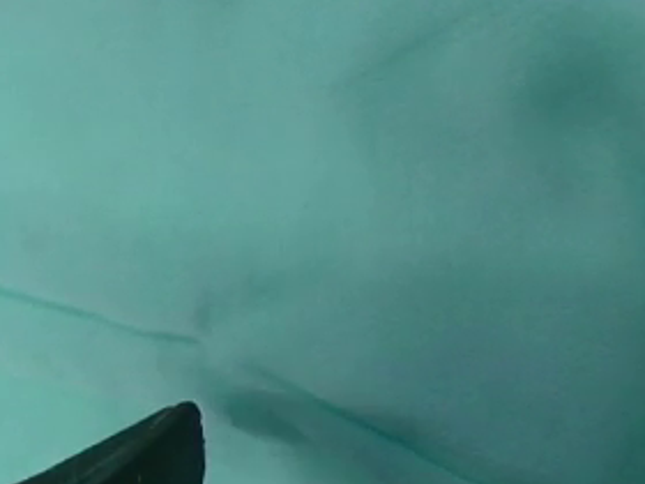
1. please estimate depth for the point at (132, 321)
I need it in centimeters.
I'd estimate 16.7 cm.
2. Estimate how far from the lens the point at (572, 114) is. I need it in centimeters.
Roughly 13.3 cm from the viewpoint.
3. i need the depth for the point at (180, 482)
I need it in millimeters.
It's roughly 140 mm from the lens.
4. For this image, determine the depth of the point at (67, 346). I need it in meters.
That's 0.175 m.
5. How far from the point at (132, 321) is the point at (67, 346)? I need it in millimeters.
My estimate is 16 mm.
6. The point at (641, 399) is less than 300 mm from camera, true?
Yes
